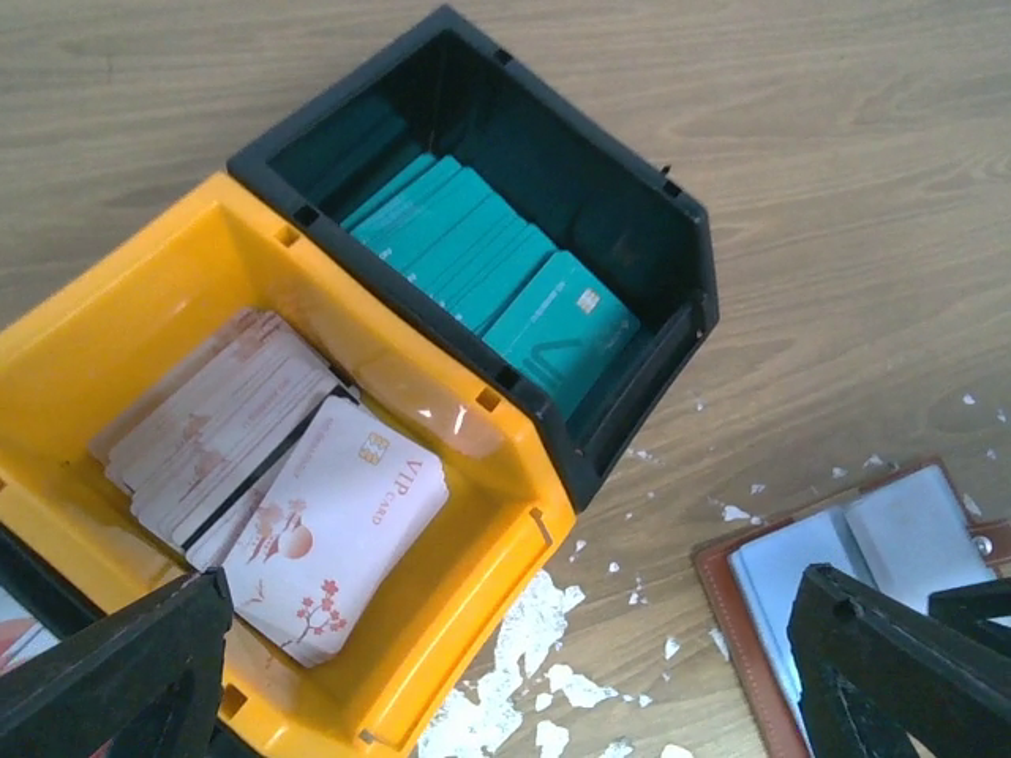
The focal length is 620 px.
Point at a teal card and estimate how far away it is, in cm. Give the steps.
Position in the image: (563, 327)
Opposite edges: (521, 292), (604, 367)
Size in pixels = √((604 − 521)² + (367 − 292)²) = 112 px
True size ≈ 5.3 cm
Depth = focal length × true size ÷ size in pixels = 620 × 5.3 ÷ 112 = 29.3 cm
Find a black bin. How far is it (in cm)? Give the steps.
Position in the image: (444, 90)
Opposite edges: (349, 75), (667, 385)
Size in pixels = √((667 − 349)² + (385 − 75)²) = 444 px
True size ≈ 18.1 cm
Depth = focal length × true size ÷ size in pixels = 620 × 18.1 ÷ 444 = 25.3 cm
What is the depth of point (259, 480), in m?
0.24
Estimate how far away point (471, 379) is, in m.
0.21
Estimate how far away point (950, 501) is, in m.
0.31
